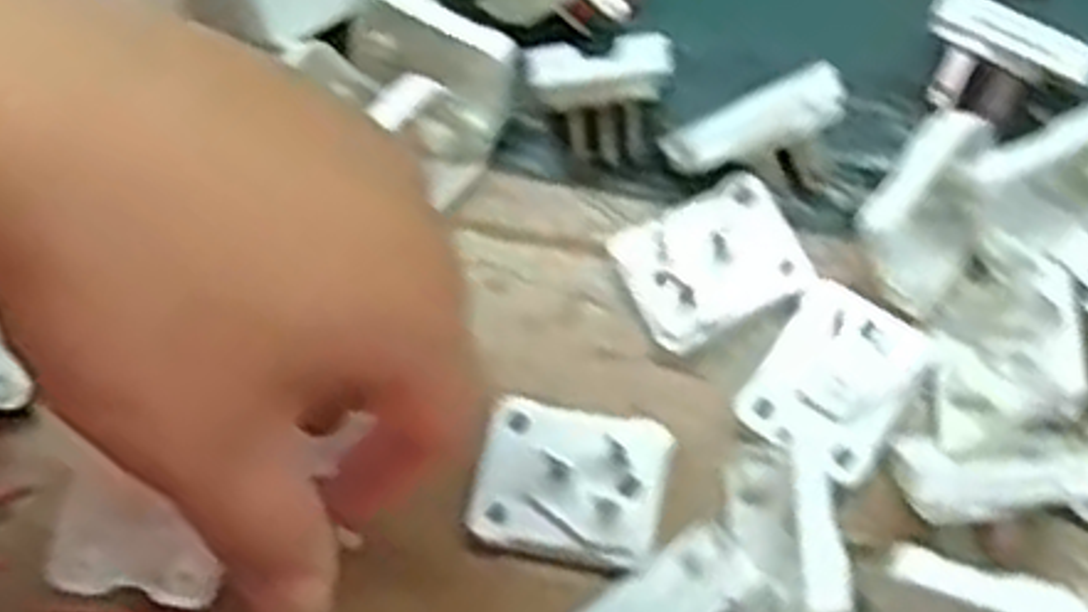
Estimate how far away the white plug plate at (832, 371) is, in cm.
39.9
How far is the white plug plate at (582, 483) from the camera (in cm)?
38.5
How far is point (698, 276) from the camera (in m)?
0.40
